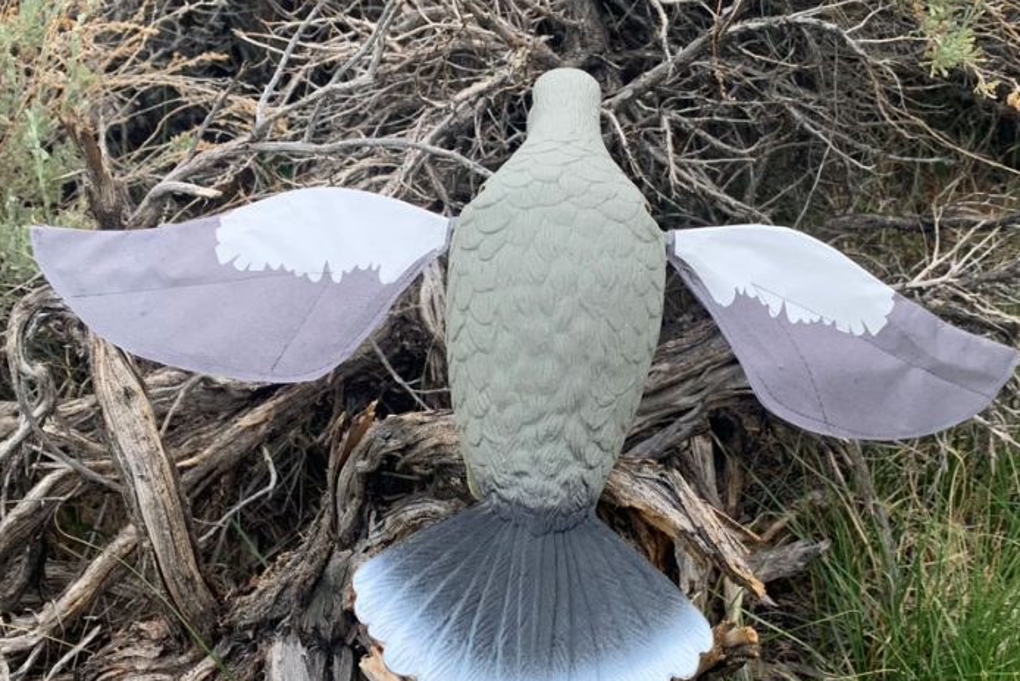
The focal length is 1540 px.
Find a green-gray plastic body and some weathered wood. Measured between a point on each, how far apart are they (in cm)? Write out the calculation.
Green-gray plastic body: at (554, 309), depth ≈ 71.5 cm
Weathered wood: at (152, 483), depth ≈ 84.2 cm
Offset in the image plane ≈ 23.9 cm
Depth offset = 84.2 - 71.5 = 12.7 cm
Distance = √(offset in the image plane² + depth offset²) = √(23.9² + 12.7²) = 27.1 cm
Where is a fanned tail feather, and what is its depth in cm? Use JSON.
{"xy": [528, 621], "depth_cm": 69.8}
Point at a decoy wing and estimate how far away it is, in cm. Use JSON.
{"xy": [249, 281], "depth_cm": 75.5}
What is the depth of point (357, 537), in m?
0.833
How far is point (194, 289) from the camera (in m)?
0.754
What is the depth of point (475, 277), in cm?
73.1
